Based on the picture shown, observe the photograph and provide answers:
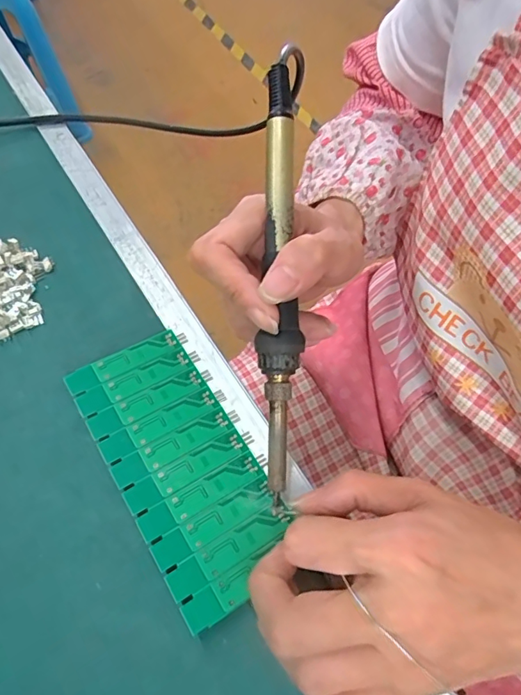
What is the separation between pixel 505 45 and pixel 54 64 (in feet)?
5.014

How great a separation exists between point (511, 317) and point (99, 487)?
21.8cm

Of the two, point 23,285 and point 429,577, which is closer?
point 429,577

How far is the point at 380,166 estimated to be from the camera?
30.2 cm

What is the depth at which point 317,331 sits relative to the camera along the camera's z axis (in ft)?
0.784

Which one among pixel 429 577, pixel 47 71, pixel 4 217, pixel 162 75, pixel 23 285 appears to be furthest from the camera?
pixel 162 75

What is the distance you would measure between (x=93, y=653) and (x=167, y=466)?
8.0 centimetres

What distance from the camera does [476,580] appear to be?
180mm

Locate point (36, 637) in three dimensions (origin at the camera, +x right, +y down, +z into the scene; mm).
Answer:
(-93, 121, 202)

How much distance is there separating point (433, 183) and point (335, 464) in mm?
246

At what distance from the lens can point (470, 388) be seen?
299mm

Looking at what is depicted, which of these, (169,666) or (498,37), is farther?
(498,37)

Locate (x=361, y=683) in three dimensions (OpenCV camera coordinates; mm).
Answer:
(36, 119, 172)

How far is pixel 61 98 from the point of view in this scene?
1.452 metres

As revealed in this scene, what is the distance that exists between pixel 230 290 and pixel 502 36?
0.175m

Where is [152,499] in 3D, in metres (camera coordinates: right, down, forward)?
(-0.050, 0.070, 0.224)

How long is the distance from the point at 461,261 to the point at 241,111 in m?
1.643

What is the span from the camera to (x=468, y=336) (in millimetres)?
288

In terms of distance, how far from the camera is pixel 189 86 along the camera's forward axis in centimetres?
175.5

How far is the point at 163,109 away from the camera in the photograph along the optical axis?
1.720 metres

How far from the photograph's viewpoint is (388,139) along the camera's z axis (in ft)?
1.022

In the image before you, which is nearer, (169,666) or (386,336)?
(169,666)

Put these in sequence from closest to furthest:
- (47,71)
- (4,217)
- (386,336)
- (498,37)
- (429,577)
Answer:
(429,577) → (498,37) → (4,217) → (386,336) → (47,71)
